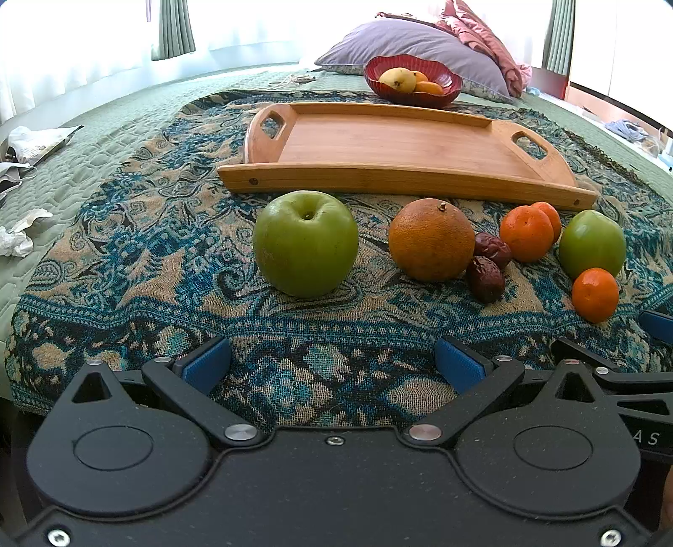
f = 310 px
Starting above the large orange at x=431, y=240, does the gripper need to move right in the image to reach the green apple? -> no
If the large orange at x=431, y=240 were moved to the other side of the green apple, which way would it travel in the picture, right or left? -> left
